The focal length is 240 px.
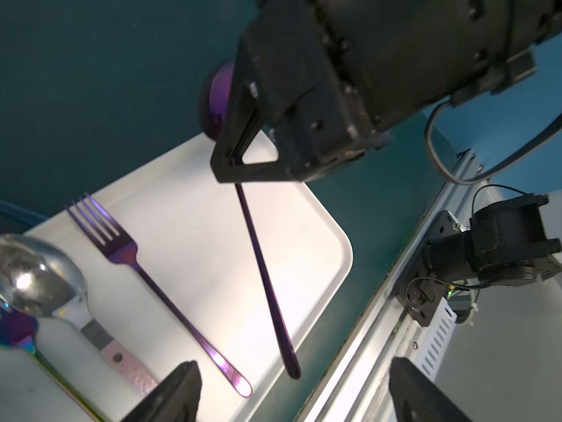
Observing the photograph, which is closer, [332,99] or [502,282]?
[332,99]

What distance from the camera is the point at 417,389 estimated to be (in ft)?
0.219

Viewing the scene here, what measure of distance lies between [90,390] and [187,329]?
0.071 m

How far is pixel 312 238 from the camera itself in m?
0.284

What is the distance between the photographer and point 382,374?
0.264 metres

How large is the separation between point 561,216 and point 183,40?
1.471ft

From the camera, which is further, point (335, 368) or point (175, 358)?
point (335, 368)

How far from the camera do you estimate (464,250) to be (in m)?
0.288

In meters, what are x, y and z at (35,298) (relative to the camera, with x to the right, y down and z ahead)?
(-0.166, 0.055, 0.170)

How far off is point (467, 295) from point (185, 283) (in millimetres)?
405

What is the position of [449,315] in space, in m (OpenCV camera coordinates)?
(0.253, 0.147, 0.330)

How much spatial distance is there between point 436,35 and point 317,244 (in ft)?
0.761

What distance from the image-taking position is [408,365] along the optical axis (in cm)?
7.9

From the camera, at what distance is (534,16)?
0.203 ft

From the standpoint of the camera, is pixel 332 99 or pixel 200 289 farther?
pixel 200 289

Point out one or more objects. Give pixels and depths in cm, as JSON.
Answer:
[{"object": "purple fork", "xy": [164, 295], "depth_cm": 21.1}]

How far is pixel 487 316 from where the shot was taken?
359 mm

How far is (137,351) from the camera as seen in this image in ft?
0.636
